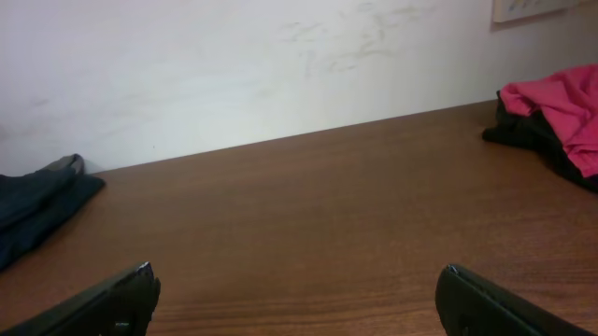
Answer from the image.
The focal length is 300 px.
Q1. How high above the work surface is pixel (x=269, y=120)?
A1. 44 mm

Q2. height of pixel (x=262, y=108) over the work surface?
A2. 70 mm

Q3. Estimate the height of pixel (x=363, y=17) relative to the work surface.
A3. 194 mm

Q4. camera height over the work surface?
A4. 252 mm

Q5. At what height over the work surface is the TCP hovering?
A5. 176 mm

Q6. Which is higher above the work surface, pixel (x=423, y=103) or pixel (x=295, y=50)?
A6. Pixel (x=295, y=50)

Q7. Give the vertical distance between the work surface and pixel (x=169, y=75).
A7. 168 mm

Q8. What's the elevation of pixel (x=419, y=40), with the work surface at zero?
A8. 137 mm

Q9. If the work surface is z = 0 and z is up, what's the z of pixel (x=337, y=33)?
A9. 177 mm

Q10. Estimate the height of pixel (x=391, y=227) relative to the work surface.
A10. 0 mm

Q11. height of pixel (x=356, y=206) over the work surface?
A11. 0 mm

